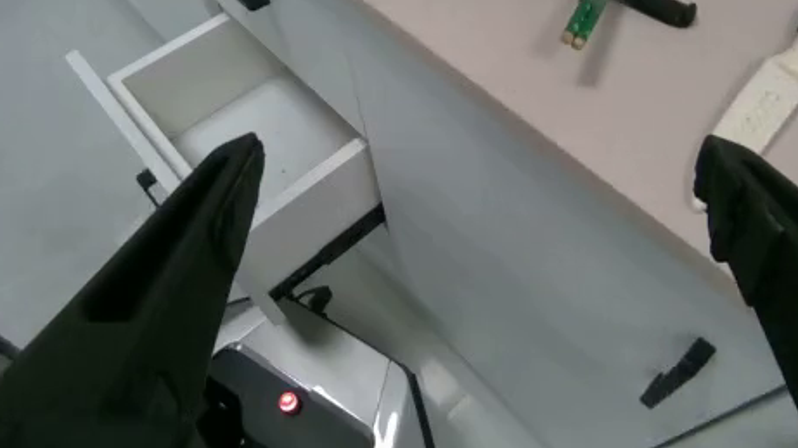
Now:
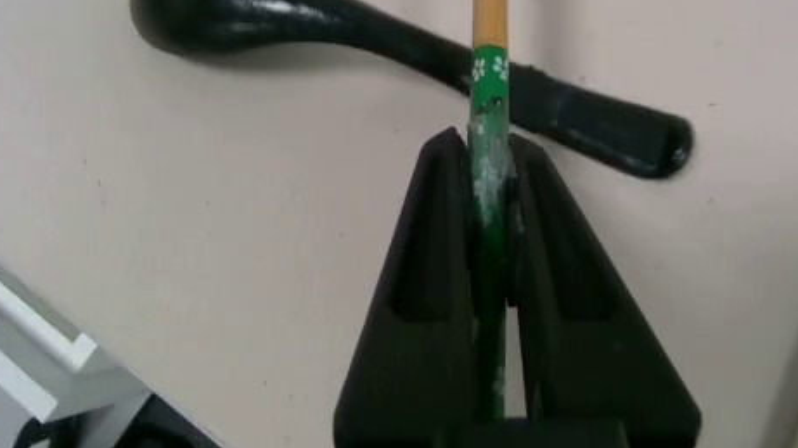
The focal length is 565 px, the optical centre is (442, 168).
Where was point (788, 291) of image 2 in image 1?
[730, 69]
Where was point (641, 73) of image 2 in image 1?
out of view
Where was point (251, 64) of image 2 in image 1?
out of view
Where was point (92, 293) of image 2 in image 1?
[420, 28]
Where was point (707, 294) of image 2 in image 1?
[693, 65]
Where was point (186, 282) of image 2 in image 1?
[463, 30]
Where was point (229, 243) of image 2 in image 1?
[484, 20]
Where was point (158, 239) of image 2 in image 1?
[453, 15]
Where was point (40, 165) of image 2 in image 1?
out of view
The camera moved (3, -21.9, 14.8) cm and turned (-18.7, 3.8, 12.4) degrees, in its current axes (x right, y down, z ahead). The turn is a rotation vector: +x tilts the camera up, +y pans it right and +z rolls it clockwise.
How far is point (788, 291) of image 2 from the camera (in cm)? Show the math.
Same point in image 1: (730, 69)
Lens distortion: small
Without the rotation = (730, 69) rotated by (18.7, -3.8, -12.4) degrees = (669, -198)
Disparity in y = -198 − 291 = -489 px
Pixels from centre = -198 − 168 = -366 px
Depth = (focal length × move down − pixels from centre × move ahead) / disparity = (565 × (-21.9) − (-366) × 14.8) / (-489) = (-12373.5 − (-5416.8)) / (-489) = -6956.7 / (-489) = 14.2 cm
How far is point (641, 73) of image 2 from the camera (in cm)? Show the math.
Same point in image 1: out of view, so can't triangulate
Depth ≈ 15.5 cm
